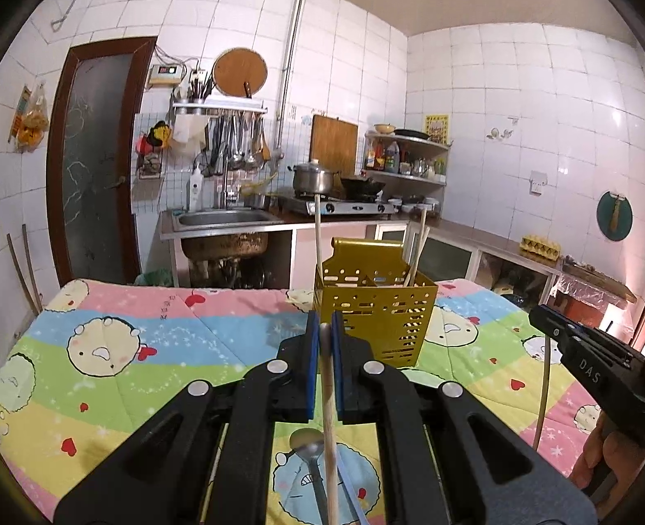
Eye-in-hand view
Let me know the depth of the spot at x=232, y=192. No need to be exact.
1.5m.
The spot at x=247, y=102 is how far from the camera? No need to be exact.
1.3m.
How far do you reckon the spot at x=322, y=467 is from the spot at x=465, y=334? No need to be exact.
0.3m.
